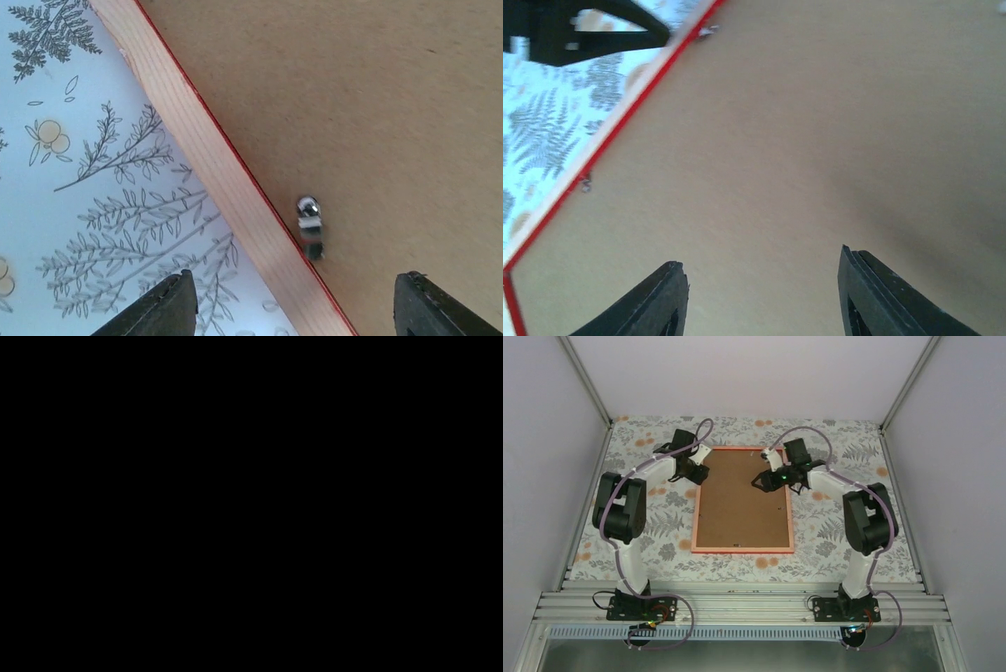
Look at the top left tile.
Where is the small metal clip at pixel (309, 225) left-right relative to the gripper fingers, and how far?
Answer:
0.2 inches right
What's the z-distance of the small metal clip at pixel (309, 225) from the camera?
Answer:
5.1 inches
